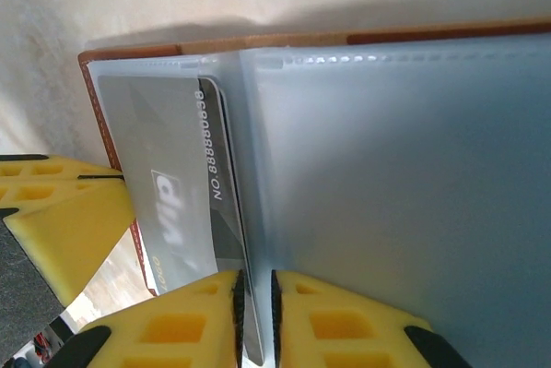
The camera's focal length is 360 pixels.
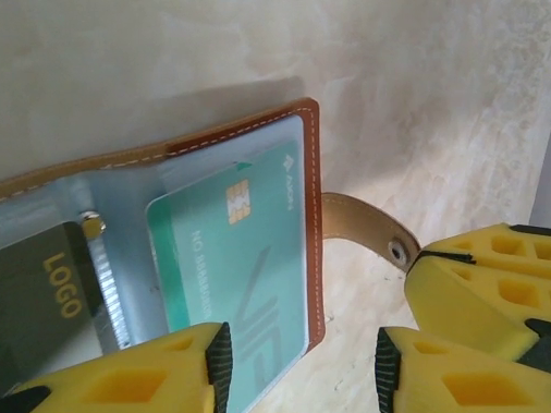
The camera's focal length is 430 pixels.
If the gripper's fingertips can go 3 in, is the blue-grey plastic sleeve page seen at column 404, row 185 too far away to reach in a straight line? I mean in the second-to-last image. Nope.
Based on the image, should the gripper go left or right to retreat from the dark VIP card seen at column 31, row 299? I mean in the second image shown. Right.
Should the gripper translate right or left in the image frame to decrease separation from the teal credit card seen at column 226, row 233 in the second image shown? Left.
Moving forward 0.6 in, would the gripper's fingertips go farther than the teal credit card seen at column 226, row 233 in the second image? Nope.
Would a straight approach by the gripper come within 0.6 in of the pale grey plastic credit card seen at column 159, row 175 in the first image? Nope.
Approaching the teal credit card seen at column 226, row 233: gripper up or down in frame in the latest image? Up.
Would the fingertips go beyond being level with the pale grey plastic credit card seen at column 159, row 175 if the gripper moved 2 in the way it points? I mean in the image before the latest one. Yep.
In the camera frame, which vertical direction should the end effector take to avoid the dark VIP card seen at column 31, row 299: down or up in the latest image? Down.
